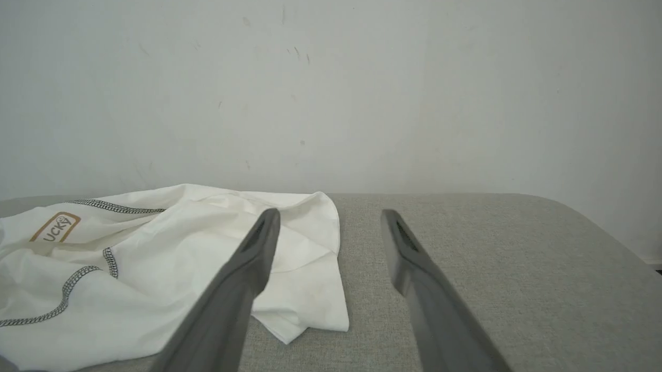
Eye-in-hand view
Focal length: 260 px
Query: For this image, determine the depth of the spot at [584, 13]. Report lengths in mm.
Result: about 384 mm
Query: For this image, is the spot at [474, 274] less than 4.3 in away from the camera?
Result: nope
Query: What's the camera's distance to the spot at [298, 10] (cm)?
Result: about 42.7 cm
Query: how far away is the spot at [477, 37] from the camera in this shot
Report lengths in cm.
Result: about 41.6 cm
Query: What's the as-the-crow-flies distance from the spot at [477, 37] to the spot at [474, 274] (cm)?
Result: about 37.6 cm
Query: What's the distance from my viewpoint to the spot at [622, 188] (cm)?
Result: about 49.1 cm
